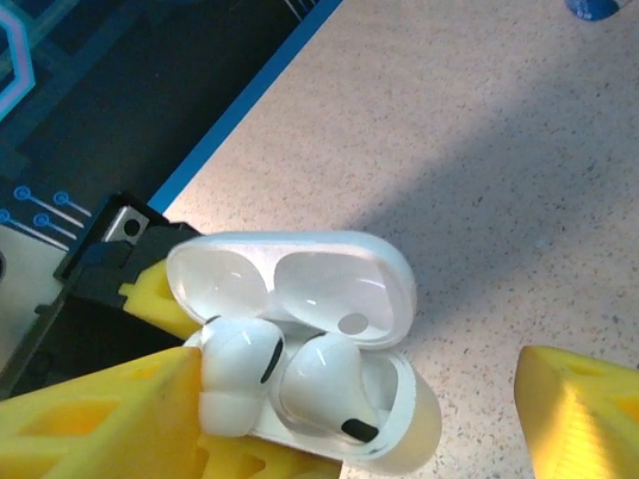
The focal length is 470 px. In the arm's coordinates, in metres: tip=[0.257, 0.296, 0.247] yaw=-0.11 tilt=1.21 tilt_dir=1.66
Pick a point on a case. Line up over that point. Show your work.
Case: at (390, 427)
Spot straight below the gripper: (360, 371)
Error right in the image ≈ 0.002 m
Error up in the image ≈ -0.009 m
Image right, in the arm's axes = (cos(yaw), sin(yaw)) = (cos(-0.11), sin(-0.11)) = (0.994, -0.110)
Image up, in the arm's axes = (-sin(yaw), cos(yaw)) = (0.110, 0.994)
Move = error right × image right + error up × image up = 0.002 × (0.994, -0.110) + (-0.009) × (0.110, 0.994) = (0.001, -0.009) m
Target = tip + move = (0.257, 0.296) + (0.001, -0.009) = (0.258, 0.287) m
Length of the move = √(0.001² + (-0.009)²) = 0.009 m
Lined up before the move (within 0.02 m)? 0.009 < 0.02, so yes
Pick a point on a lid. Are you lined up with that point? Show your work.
Lid: at (293, 286)
Spot straight below the gripper: (360, 371)
Error right in the image ≈ -0.010 m
Error up in the image ≈ 0.016 m
Image right, in the arm's axes = (cos(yaw), sin(yaw)) = (cos(-0.11), sin(-0.11)) = (0.994, -0.110)
Image up, in the arm's axes = (-sin(yaw), cos(yaw)) = (0.110, 0.994)
Move = error right × image right + error up × image up = -0.010 × (0.994, -0.110) + 0.016 × (0.110, 0.994) = (-0.008, 0.017) m
Target = tip + move = (0.257, 0.296) + (-0.008, 0.017) = (0.249, 0.313) m
Length of the move = √((-0.008)² + 0.017²) = 0.019 m
Lined up (within 0.02 m)? 0.019 < 0.02, so yes
